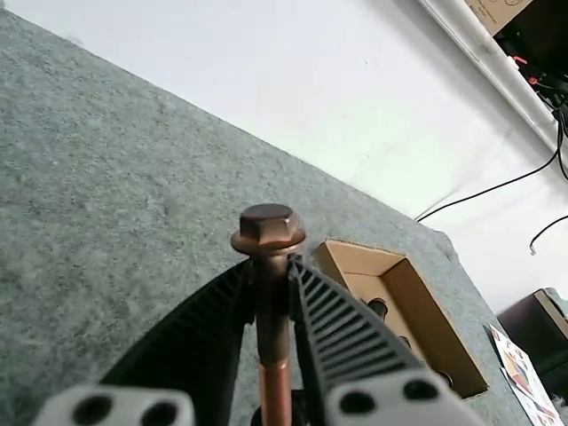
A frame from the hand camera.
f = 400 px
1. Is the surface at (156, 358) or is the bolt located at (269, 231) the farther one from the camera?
The bolt located at (269, 231)
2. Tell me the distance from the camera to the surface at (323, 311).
4.0 in
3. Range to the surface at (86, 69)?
14.5 in
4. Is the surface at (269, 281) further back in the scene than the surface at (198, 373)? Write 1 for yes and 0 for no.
1
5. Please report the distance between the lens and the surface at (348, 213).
21.5 in
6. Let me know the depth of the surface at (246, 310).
4.6 in
